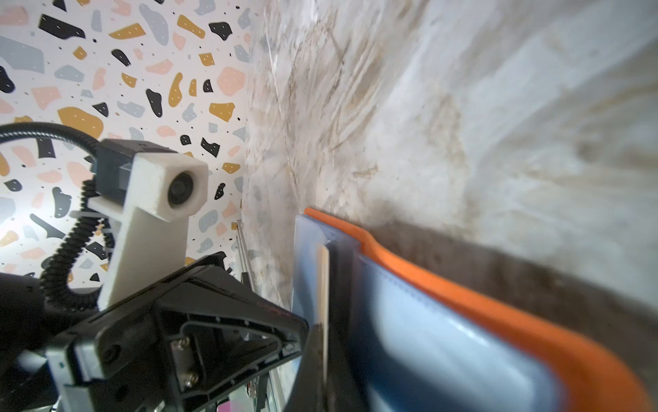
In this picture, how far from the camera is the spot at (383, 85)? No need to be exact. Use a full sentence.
From the look of it, the spot at (383, 85) is 9 cm from the camera.
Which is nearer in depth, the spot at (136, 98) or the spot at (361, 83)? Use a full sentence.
Of the spot at (361, 83) and the spot at (136, 98), the one nearer the lens is the spot at (361, 83).
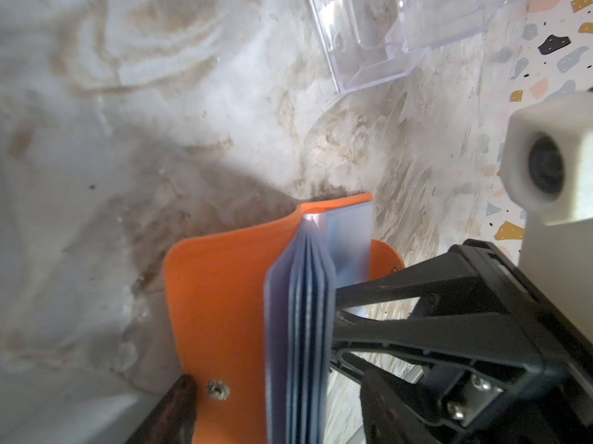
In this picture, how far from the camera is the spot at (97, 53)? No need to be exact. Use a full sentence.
From the look of it, the spot at (97, 53) is 6 cm from the camera.
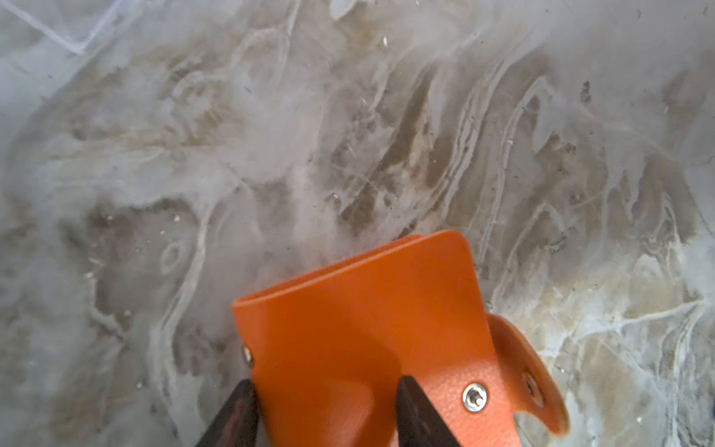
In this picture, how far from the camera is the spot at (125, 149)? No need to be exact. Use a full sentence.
From the look of it, the spot at (125, 149) is 9 cm from the camera.
